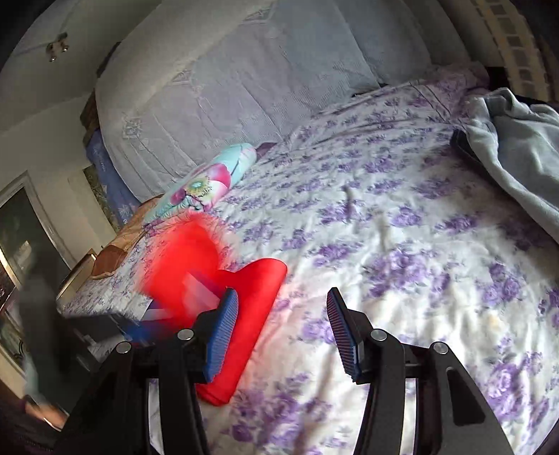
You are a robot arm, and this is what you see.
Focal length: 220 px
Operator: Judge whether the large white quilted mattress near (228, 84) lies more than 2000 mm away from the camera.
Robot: No.
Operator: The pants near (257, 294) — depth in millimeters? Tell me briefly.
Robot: 205 mm or so.
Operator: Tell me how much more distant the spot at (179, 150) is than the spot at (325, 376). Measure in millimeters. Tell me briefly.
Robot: by 885 mm
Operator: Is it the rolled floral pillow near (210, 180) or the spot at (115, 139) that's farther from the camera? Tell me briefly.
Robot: The spot at (115, 139), by depth.
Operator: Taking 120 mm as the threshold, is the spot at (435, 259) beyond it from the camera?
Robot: Yes.
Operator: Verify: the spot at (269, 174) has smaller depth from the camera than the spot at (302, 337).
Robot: No.
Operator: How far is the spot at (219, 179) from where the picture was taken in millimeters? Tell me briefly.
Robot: Looks like 715 mm.
